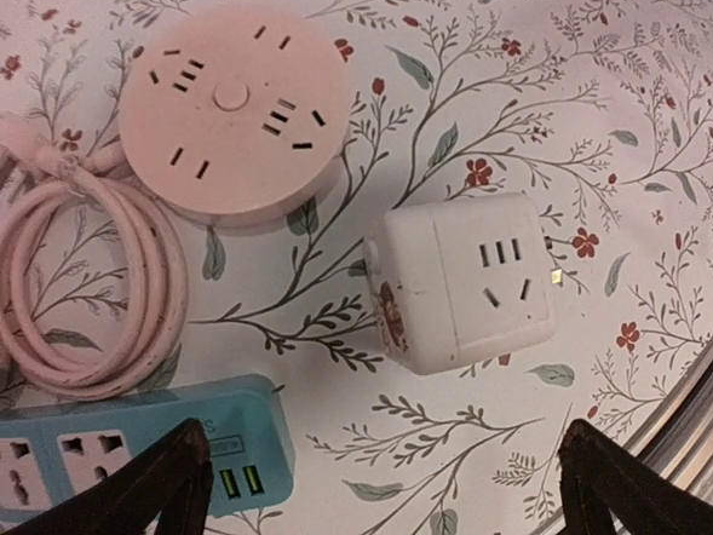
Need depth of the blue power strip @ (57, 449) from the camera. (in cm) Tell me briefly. About 11.5cm.
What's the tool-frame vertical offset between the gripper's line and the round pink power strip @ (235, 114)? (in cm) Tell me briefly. Roughly 6.7cm up.
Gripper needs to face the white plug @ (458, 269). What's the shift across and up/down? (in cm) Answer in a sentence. Move the gripper 2.4cm to the right and 2.2cm up.
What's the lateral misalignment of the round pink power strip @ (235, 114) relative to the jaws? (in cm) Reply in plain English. Roughly 6.0cm to the left for the round pink power strip @ (235, 114).
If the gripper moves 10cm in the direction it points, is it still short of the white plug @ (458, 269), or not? no
